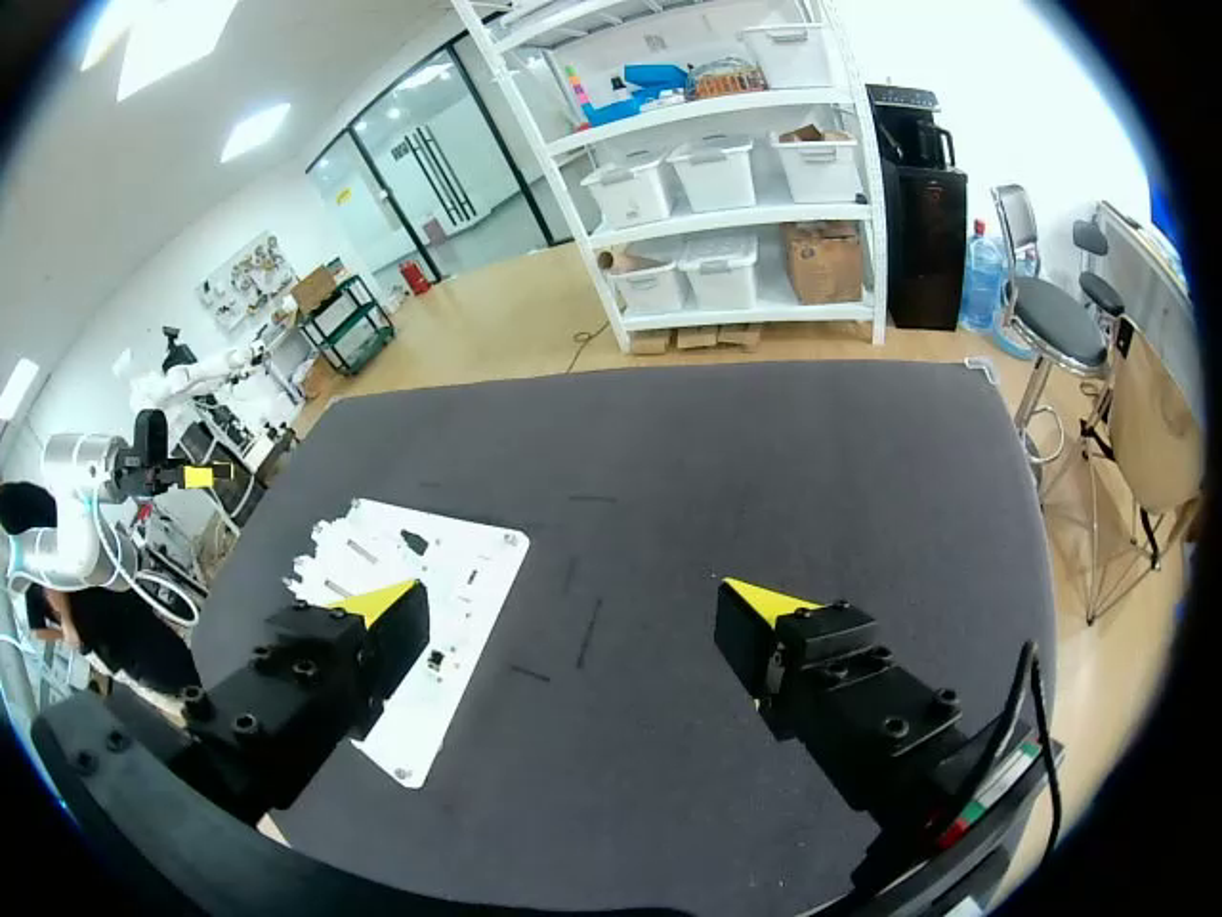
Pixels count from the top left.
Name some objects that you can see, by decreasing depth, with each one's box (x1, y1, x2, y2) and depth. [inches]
1. cardboard box: [298, 355, 344, 401], 116.0 in
2. cardboard box: [290, 267, 336, 315], 97.8 in
3. cardboard box: [630, 329, 672, 355], 64.3 in
4. cardboard box: [676, 325, 718, 350], 60.3 in
5. white plastic bin: [607, 241, 689, 315], 56.6 in
6. cardboard box: [718, 323, 762, 350], 55.9 in
7. white plastic bin: [680, 233, 758, 311], 49.9 in
8. white plastic bin: [580, 149, 674, 229], 45.6 in
9. cardboard box: [781, 222, 863, 304], 43.5 in
10. white plastic bin: [666, 134, 756, 212], 40.0 in
11. white plastic bin: [769, 132, 863, 203], 33.5 in
12. white plastic board: [286, 499, 529, 789], 13.7 in

